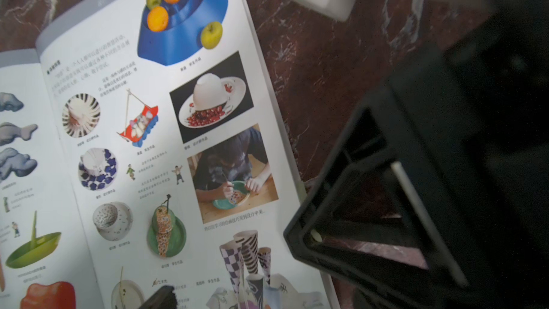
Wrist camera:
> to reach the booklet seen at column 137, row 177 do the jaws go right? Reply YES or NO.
NO.
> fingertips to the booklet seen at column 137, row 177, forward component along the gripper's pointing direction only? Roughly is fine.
8 cm.
